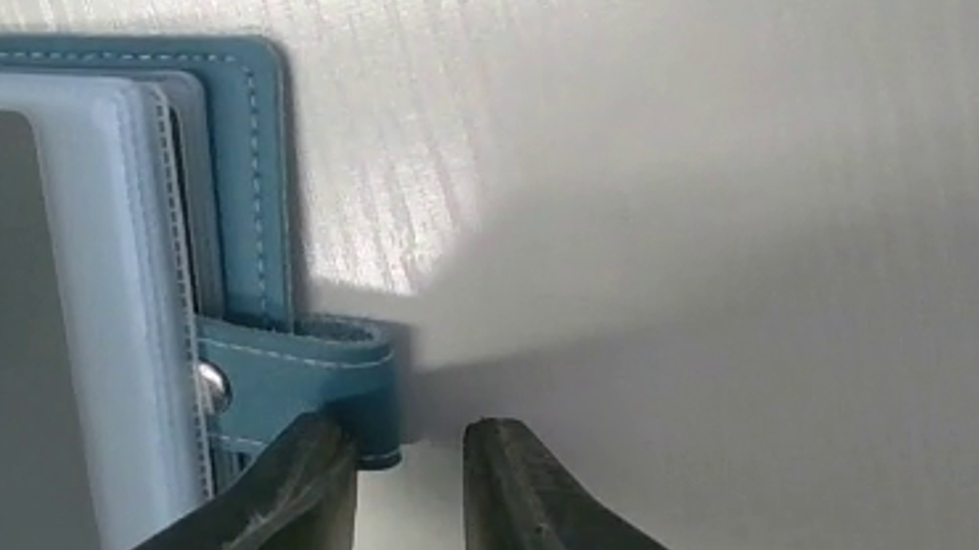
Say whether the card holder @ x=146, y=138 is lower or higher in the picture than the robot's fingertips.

higher

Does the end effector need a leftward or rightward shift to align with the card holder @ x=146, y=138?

left

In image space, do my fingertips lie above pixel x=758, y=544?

yes

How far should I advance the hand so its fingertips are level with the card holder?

about 23 mm

